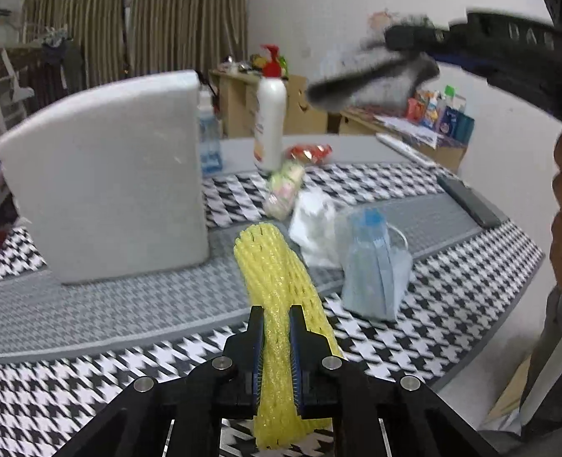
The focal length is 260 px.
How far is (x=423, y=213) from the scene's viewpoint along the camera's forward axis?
1.172 ft

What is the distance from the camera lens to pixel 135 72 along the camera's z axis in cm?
258.4

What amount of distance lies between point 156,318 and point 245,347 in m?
0.13

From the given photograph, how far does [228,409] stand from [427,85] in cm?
156.3

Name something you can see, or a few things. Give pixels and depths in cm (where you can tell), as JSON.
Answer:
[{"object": "crumpled white tissue", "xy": [313, 224], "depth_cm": 27.2}, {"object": "yellow foam net sleeve", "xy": [273, 274]}, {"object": "black-and-white houndstooth mat", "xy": [65, 394]}]

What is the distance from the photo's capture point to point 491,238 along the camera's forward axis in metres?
0.33

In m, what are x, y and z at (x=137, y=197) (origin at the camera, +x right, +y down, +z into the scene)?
(-0.106, -0.025, 0.168)

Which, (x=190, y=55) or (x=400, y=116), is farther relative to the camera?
(x=190, y=55)

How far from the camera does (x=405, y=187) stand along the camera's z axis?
422 mm

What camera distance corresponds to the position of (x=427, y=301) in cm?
22.0

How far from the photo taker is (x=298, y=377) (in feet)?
0.23

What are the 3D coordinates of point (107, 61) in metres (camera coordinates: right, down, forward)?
(-2.276, -2.301, 2.283)

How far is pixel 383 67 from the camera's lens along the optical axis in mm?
124

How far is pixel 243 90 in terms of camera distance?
2321mm

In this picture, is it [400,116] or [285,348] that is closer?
[285,348]

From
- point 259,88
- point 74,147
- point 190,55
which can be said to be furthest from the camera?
point 190,55

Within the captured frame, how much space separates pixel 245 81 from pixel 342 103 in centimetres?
209.8

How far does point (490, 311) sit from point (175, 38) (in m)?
3.96
